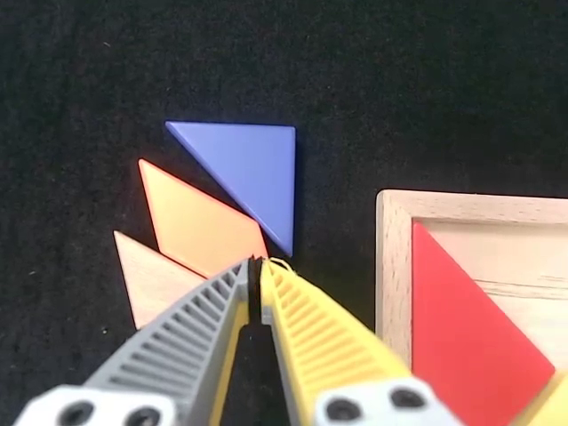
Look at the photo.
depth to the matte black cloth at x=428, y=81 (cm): 16.4
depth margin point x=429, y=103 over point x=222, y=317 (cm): 6.4
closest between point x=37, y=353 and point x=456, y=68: point x=37, y=353
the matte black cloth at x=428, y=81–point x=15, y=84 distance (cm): 16.1
